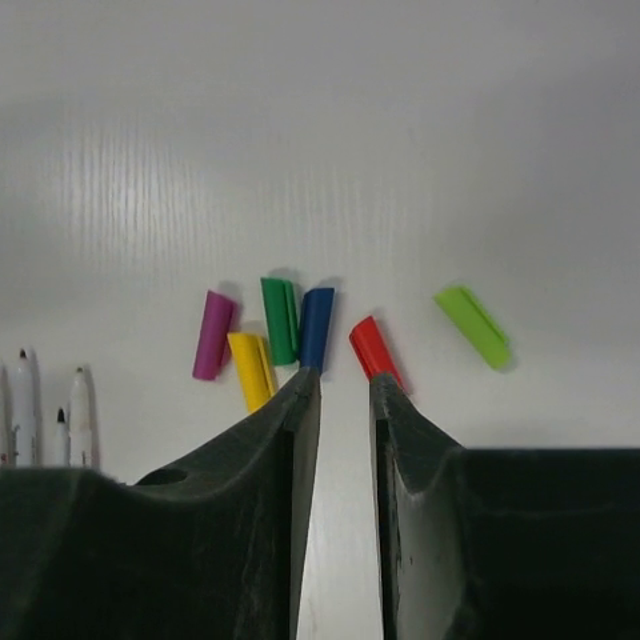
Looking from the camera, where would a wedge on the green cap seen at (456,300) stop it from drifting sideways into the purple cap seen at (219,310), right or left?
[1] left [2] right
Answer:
1
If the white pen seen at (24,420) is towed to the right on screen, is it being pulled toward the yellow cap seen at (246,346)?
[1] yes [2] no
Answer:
1
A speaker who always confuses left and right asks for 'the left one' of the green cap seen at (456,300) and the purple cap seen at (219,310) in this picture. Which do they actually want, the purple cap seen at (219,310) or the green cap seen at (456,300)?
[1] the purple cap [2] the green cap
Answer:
2
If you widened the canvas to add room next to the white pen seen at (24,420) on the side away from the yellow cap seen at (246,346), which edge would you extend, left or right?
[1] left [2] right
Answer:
1
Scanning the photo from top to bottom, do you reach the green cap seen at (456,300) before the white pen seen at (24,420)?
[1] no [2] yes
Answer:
2
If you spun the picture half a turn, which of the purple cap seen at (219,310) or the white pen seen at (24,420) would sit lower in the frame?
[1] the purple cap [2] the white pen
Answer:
1
